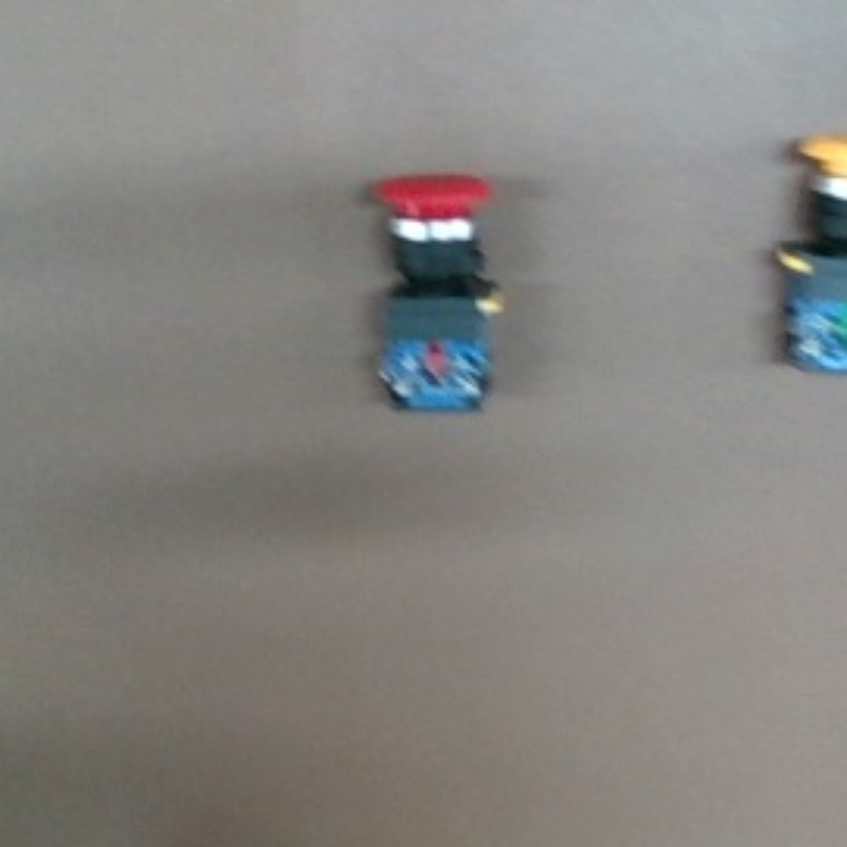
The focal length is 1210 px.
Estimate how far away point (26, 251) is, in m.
0.424
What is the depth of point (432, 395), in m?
0.414
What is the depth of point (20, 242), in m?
0.424
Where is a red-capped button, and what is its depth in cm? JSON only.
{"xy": [432, 195], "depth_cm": 39.3}
